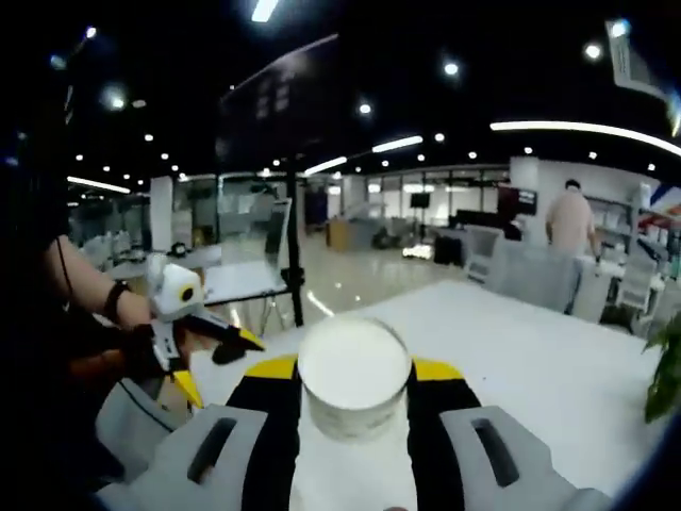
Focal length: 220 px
Compute the depth of the point at column 246, row 220 in camera coordinates. -> Around 19.2ft
Which one is farther, camera-wise: the point at column 316, row 444 or the point at column 164, row 214? -> The point at column 164, row 214
Could you tell me how far apart the point at column 246, row 220 and the point at column 164, row 214 really are? -> Around 8.8ft
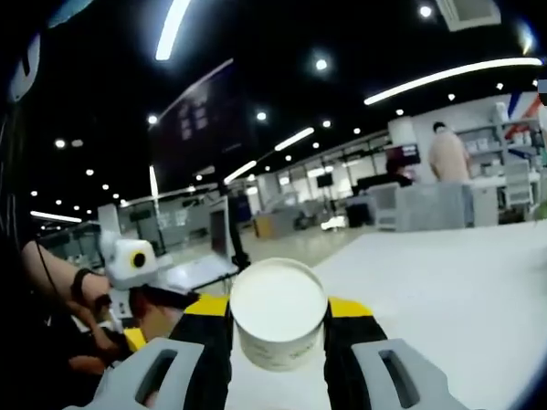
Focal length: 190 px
Compute the depth of the point at column 415, row 124 in camera coordinates. -> Around 12.1ft
Which one is farther, camera-wise: the point at column 131, row 242 or the point at column 210, row 304? -> The point at column 131, row 242
Could you tell me how far apart the point at column 137, row 337 and the point at column 379, row 217 really are? -> Around 7.9ft
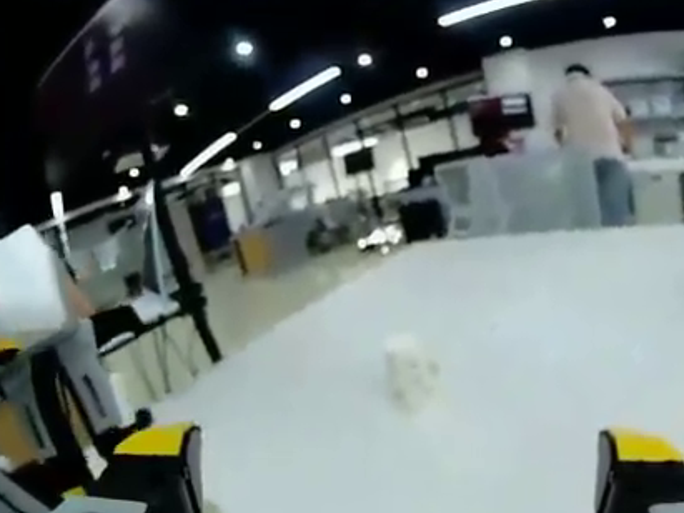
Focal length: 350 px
Compute the depth of the point at column 287, row 162 in camera coordinates. -> Around 19.8ft
Which one is farther, camera-wise: the point at column 443, row 325 or the point at column 215, row 477? -> The point at column 443, row 325
Could you tell me how far apart the point at column 443, row 325 and the point at column 287, row 162 really are? -> Around 19.2ft
